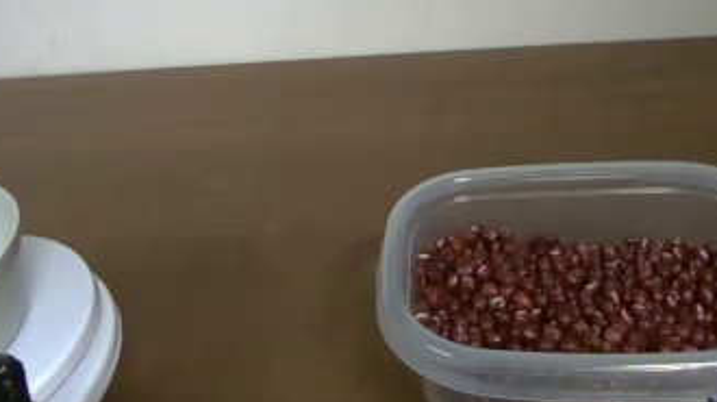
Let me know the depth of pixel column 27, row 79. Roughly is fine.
about 65 centimetres

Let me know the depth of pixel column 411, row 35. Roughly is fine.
about 61 centimetres

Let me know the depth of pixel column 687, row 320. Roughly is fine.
about 27 centimetres

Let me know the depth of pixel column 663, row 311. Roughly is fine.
about 27 centimetres

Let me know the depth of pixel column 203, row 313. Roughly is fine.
about 37 centimetres

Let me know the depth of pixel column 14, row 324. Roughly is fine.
about 30 centimetres

